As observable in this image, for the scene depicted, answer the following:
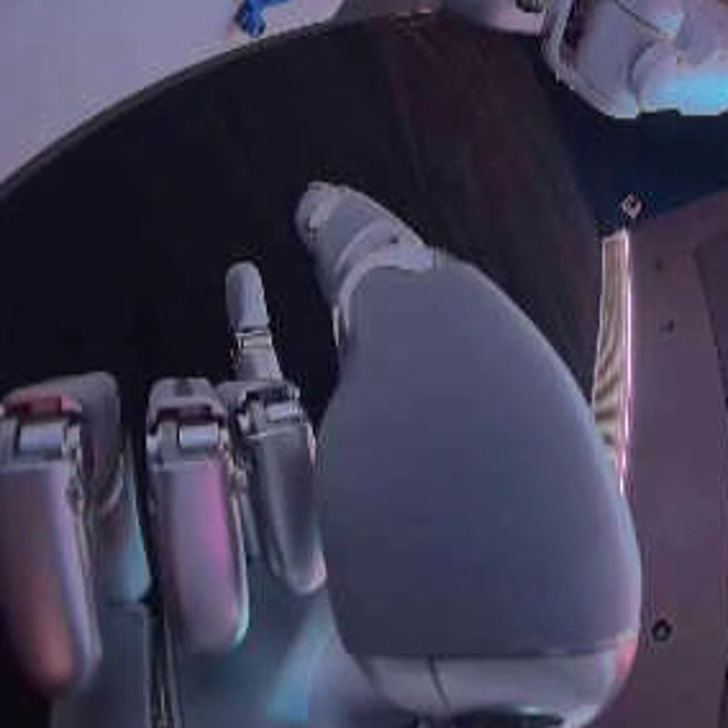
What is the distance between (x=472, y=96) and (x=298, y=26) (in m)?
1.298

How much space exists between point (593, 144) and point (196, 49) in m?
2.935

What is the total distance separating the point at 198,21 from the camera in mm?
176

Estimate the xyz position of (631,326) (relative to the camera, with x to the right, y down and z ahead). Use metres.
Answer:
(1.582, -0.158, 1.689)

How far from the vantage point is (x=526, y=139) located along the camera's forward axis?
1563 millimetres

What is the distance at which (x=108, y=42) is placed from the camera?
0.128 m

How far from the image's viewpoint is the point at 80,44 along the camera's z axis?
112mm

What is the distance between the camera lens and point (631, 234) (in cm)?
213.2

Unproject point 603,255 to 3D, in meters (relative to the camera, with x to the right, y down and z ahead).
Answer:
(1.778, -0.621, 2.158)

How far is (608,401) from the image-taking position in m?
1.505

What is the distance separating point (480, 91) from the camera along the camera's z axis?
1.335 meters

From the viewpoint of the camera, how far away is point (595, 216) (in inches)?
90.31

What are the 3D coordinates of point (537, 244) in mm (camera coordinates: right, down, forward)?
(770, -414, 1387)

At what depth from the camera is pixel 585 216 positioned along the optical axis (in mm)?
2042
